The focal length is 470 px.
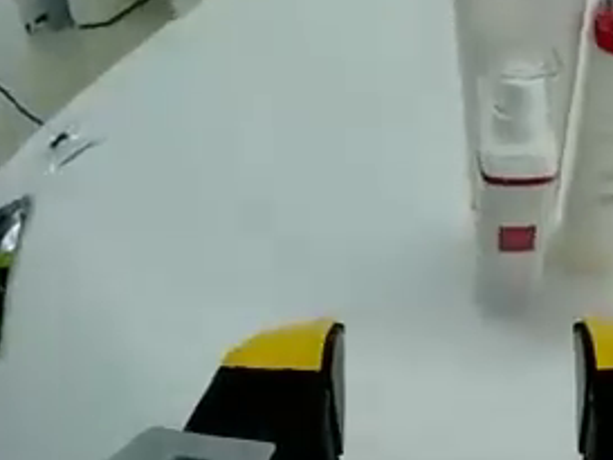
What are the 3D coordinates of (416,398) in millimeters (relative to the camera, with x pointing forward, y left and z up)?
(188, -41, -72)

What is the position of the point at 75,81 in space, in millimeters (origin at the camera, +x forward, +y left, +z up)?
(2498, 1427, 747)

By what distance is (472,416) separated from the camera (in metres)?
0.175

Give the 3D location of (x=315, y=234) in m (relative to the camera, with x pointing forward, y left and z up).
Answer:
(0.267, -0.005, -0.002)

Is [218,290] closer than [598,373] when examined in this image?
No

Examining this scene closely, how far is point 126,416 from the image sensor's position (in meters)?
0.210

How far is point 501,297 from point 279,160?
178 millimetres

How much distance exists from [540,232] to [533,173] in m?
0.029

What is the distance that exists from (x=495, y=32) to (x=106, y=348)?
24.3 cm

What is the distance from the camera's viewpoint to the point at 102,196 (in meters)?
0.339

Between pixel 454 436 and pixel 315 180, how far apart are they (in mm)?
179

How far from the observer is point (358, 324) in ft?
0.725

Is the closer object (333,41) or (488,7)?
(488,7)

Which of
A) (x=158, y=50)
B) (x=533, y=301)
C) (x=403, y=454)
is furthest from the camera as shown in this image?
(x=158, y=50)

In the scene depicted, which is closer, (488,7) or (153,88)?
(488,7)

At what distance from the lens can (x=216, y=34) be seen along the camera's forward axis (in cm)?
52.6

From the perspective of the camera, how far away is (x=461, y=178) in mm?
271

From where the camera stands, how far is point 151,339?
240mm

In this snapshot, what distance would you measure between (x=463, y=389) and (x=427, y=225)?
98mm

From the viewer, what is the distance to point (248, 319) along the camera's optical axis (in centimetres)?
23.7

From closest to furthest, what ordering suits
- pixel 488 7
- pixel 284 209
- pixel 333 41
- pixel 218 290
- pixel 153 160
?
1. pixel 488 7
2. pixel 218 290
3. pixel 284 209
4. pixel 153 160
5. pixel 333 41

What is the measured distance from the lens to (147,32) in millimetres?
2825

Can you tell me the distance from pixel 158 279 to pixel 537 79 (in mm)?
225
